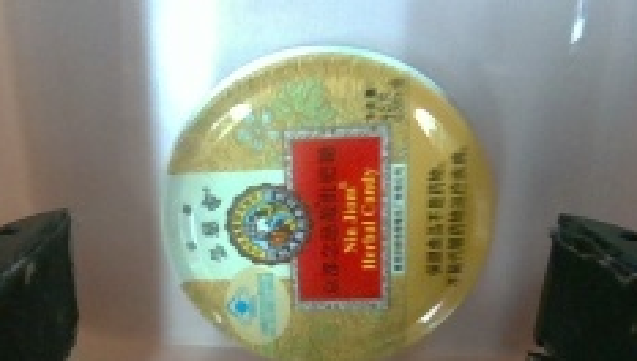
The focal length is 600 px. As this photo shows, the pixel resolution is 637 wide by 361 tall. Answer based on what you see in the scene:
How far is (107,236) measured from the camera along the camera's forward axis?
0.503 feet

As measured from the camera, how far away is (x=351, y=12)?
139mm

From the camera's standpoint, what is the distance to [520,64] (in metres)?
0.143

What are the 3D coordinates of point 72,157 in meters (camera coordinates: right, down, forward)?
(-0.063, -0.006, 0.147)

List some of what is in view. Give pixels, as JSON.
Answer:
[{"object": "round candy tin", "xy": [329, 206]}]

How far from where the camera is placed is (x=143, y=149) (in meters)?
0.147

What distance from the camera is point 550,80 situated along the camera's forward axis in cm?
14.4

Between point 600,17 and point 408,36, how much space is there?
4.1cm

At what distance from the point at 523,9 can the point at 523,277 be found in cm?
6.5

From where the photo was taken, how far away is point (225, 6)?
13.8 cm

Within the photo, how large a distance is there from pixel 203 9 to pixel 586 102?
91 mm

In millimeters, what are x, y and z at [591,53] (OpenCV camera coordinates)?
(61, -28, 143)

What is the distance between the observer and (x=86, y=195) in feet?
0.493

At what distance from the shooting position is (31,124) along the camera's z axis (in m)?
0.145
